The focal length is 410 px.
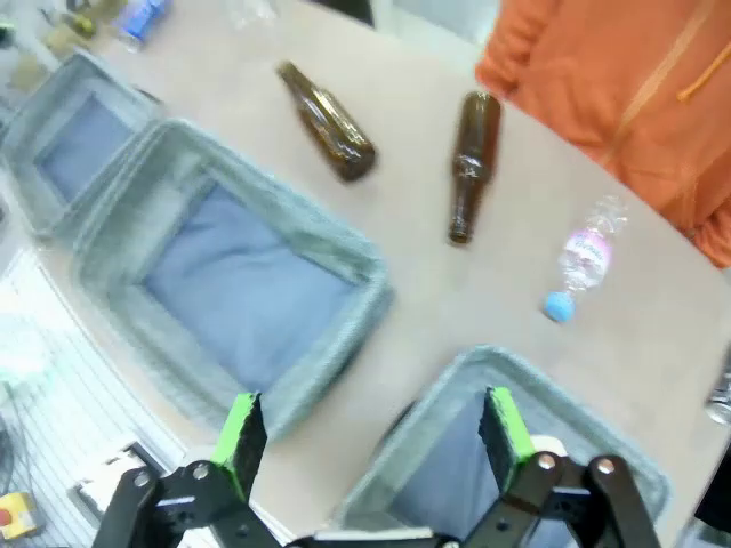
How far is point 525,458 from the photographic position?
0.320 ft

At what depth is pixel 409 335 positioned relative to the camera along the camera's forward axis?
0.429 metres

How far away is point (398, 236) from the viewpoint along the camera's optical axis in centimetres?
45.9

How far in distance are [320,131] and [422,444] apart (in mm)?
361

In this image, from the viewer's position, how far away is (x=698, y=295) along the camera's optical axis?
42.1 cm

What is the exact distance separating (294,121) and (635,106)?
436 millimetres

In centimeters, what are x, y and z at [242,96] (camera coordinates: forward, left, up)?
(52.3, 17.3, 26.2)

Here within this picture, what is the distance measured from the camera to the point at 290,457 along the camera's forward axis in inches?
15.73

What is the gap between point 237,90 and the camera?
1.728ft

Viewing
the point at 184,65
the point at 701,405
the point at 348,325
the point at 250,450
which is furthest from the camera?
the point at 184,65

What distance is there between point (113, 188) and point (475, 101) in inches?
16.67

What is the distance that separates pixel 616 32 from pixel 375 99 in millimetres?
324

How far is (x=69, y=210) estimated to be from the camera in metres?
0.408

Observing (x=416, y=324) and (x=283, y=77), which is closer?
(x=416, y=324)

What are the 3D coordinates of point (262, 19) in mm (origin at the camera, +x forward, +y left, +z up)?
(569, 171, 434)

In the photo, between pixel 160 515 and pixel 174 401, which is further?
pixel 174 401

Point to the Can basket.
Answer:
[400,458]

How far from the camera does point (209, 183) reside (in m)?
0.475
